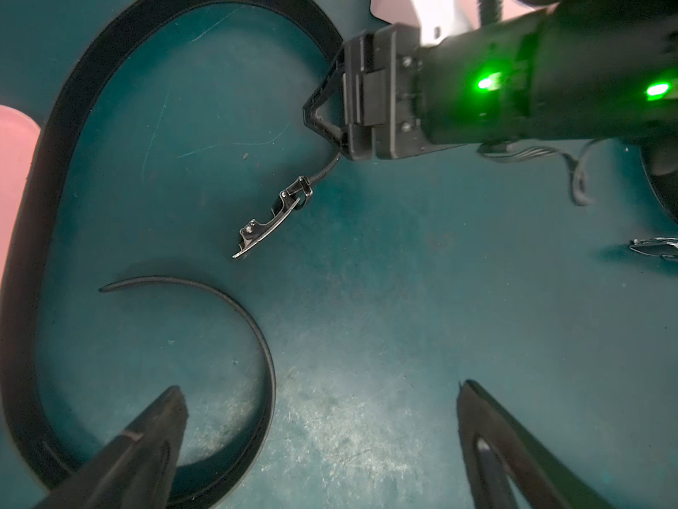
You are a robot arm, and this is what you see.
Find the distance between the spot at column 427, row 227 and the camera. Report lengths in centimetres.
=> Around 30.0 cm.
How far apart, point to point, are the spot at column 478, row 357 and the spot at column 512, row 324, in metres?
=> Roughly 0.056 m in a straight line.
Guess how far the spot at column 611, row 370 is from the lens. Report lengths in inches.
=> I'd say 13.8 in.
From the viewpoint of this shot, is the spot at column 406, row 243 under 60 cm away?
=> Yes
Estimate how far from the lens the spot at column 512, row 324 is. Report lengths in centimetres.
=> Depth: 31.6 cm.
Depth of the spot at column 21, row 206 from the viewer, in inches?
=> It's 6.4 in away.
